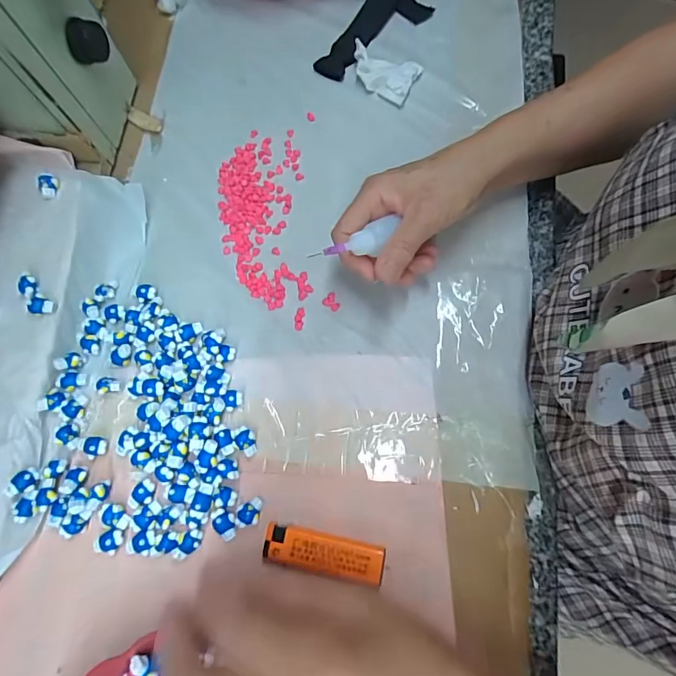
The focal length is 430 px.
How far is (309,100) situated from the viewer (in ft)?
1.321

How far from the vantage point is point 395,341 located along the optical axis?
0.338m

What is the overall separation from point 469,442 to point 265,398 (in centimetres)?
15.4

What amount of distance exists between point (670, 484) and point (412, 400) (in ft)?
0.536

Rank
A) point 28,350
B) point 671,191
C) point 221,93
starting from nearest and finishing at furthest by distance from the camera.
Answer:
point 671,191 → point 28,350 → point 221,93

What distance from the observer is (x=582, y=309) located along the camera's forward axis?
10.26 inches

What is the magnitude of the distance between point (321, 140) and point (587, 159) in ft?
0.754

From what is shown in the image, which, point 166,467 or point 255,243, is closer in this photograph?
point 166,467

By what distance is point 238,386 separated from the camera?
0.335 meters

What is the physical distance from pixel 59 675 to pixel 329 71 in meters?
0.530

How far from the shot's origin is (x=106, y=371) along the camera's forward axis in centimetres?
34.7

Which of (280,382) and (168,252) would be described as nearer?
(280,382)

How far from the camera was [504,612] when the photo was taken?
11.52 inches

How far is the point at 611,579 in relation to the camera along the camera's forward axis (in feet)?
1.037

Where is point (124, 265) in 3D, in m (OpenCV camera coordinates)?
(-0.184, -0.063, 0.367)

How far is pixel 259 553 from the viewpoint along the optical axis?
0.305 m

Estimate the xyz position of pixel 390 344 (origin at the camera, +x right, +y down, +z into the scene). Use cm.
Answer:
(4.1, 0.5, 33.7)

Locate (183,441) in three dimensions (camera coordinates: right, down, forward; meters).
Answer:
(-0.110, 0.073, 0.310)

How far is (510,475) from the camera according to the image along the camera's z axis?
1.014 ft

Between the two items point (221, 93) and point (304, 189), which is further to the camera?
point (221, 93)

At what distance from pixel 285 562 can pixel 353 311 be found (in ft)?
0.606

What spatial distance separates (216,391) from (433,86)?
344 mm

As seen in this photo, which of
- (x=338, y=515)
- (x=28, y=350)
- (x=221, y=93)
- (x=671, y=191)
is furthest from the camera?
(x=221, y=93)
